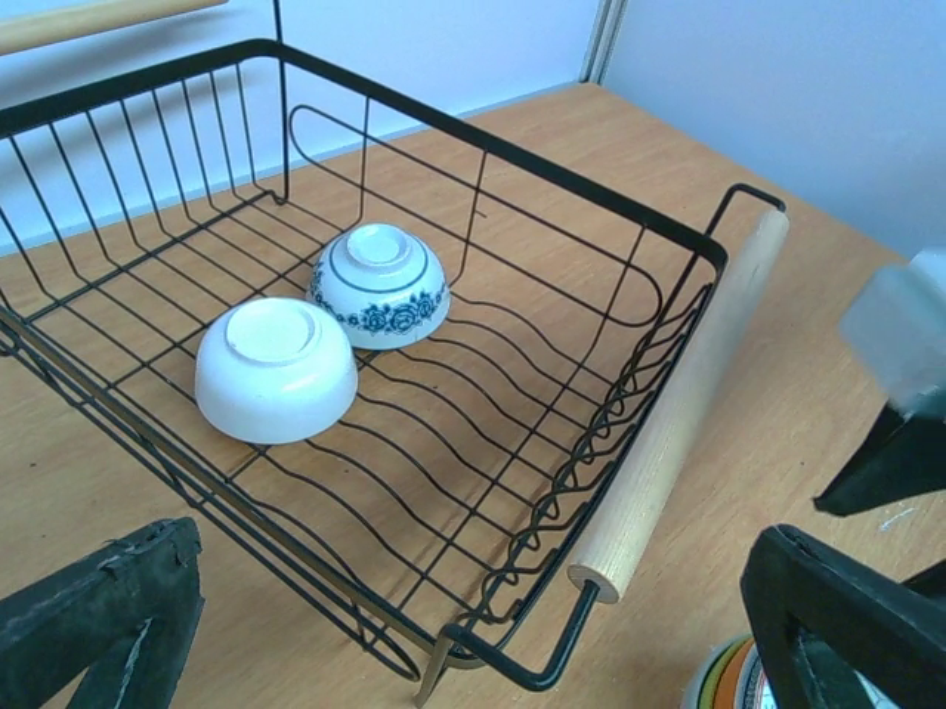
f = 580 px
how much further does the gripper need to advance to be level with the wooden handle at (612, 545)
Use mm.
66

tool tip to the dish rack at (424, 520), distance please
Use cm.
29.6

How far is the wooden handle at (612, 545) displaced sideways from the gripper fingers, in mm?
right by 44

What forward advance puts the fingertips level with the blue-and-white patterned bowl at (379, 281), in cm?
34.7

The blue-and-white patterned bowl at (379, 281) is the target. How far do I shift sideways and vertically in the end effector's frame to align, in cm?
left by 7.4 and down by 7.3

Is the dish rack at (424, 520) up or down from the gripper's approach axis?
down

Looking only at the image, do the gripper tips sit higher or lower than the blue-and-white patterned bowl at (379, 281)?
lower

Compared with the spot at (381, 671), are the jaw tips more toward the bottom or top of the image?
top

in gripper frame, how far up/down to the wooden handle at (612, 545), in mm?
down by 62

